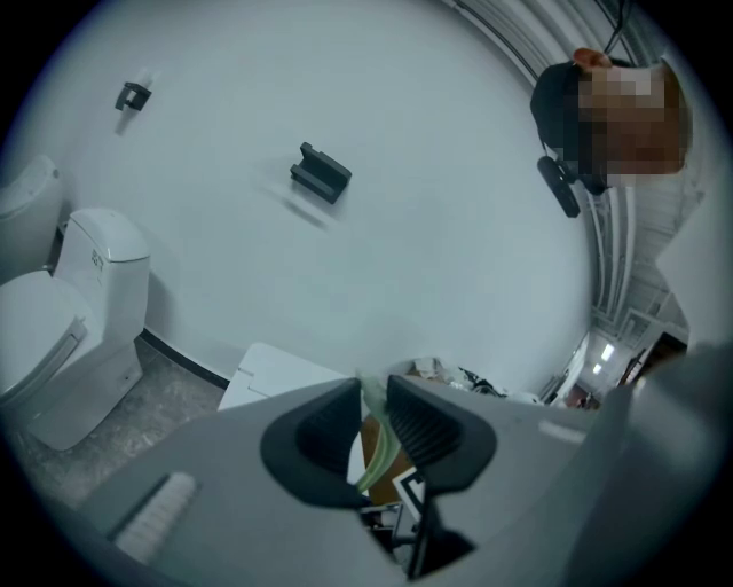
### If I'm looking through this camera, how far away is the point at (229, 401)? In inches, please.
roughly 12.1 inches

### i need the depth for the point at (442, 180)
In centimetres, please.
roughly 57.0 centimetres

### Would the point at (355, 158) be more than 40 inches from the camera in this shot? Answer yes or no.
no

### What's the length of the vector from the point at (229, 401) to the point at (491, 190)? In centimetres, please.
roughly 119.3 centimetres

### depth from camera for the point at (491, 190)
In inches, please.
roughly 24.3 inches

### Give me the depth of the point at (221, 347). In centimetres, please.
roughly 61.6 centimetres

